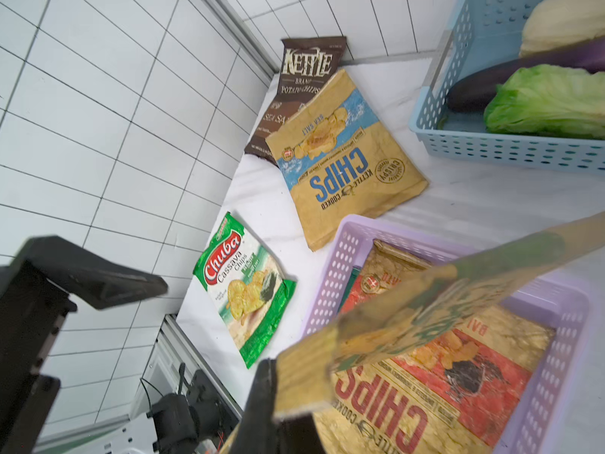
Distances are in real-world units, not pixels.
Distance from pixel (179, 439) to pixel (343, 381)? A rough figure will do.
roughly 11 inches
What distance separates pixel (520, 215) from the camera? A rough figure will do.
roughly 14 inches
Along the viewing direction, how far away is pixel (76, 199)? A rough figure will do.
roughly 19 inches
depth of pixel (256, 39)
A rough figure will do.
roughly 26 inches
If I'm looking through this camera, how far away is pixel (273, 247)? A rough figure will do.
roughly 22 inches
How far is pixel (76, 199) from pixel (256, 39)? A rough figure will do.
roughly 22 inches
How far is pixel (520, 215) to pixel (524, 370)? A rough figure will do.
roughly 7 inches
